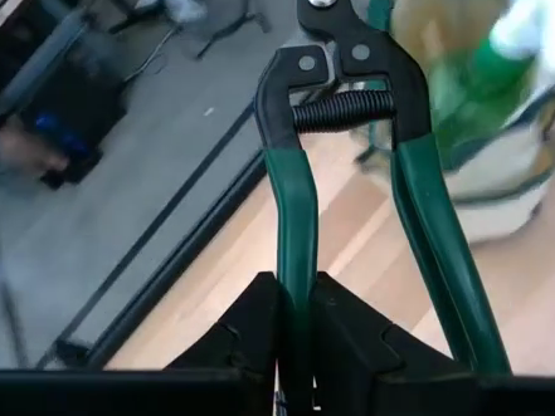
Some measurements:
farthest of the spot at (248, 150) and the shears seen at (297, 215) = spot at (248, 150)
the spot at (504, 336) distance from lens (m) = 0.29
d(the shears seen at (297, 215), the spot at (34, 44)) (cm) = 278
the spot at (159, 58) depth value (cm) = 278
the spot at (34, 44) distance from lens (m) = 2.29
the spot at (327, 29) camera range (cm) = 12
